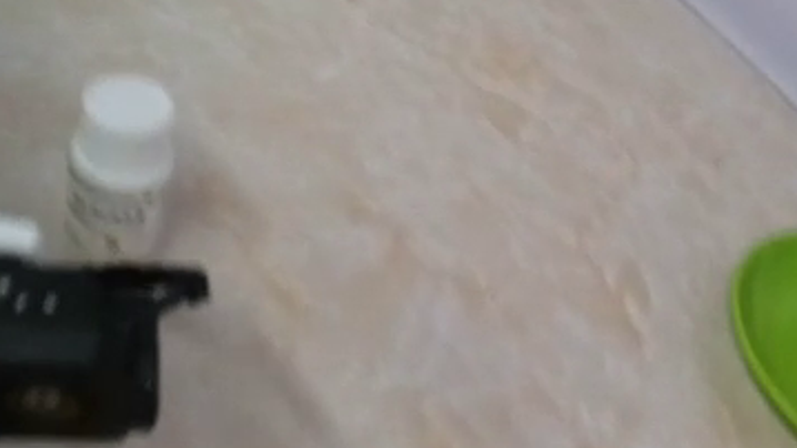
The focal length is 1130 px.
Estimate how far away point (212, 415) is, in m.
0.34
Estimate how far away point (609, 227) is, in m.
0.48
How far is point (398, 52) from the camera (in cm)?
51.0
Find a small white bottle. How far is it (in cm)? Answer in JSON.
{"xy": [120, 147], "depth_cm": 33.0}
